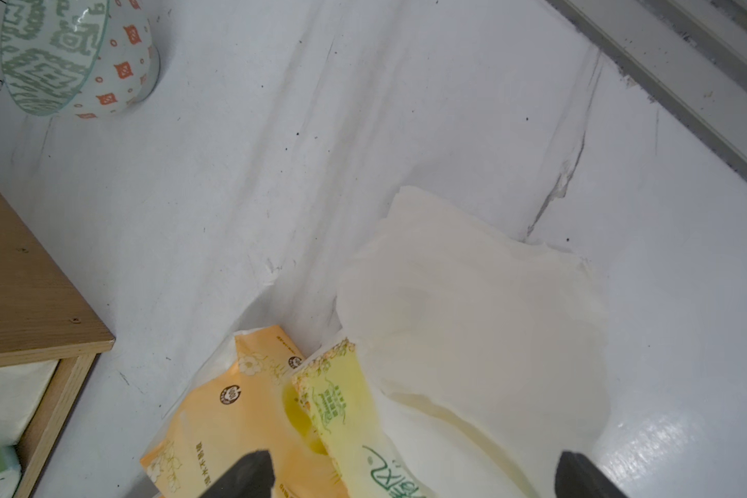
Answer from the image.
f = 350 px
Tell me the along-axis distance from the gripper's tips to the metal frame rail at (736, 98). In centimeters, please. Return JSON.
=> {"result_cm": 12.3}
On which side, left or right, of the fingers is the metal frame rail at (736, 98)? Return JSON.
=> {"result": "right"}
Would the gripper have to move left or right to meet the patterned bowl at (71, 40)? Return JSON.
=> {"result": "left"}
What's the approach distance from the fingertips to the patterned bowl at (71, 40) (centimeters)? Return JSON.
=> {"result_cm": 23.1}
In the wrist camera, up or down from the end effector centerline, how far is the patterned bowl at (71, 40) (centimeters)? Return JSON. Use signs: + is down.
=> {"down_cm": -11.8}
